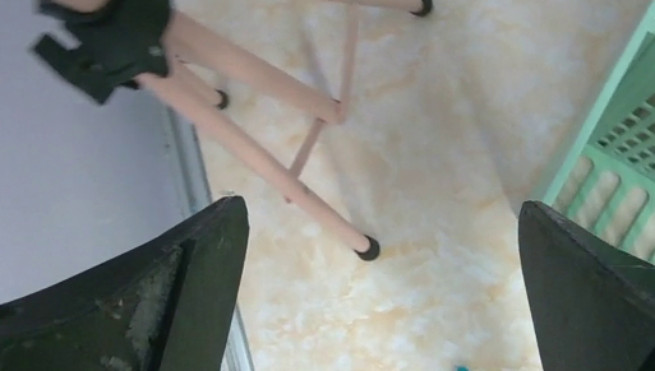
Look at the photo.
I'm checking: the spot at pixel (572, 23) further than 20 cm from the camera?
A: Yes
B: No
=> A
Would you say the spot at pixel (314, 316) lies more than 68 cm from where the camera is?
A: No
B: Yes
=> A
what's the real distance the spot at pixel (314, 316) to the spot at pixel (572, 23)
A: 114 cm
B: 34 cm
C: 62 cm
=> B
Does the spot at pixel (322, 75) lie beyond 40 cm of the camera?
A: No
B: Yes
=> B
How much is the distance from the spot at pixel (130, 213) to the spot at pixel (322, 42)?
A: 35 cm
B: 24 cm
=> B
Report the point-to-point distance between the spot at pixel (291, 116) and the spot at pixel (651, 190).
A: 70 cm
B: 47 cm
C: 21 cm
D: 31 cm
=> D
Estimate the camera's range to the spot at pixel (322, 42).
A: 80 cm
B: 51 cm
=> B
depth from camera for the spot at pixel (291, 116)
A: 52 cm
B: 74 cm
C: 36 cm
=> A
